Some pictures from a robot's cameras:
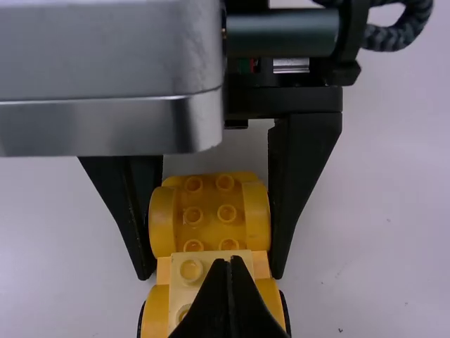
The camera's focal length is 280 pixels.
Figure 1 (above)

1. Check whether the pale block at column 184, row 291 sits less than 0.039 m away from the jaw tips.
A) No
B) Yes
B
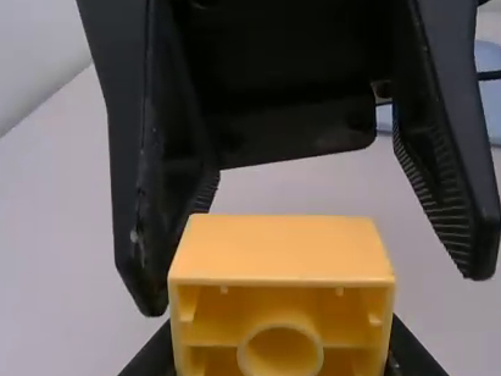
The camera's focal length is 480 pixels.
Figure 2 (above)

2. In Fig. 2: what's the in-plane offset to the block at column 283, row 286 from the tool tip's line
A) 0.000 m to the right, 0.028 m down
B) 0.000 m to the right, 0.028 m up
B
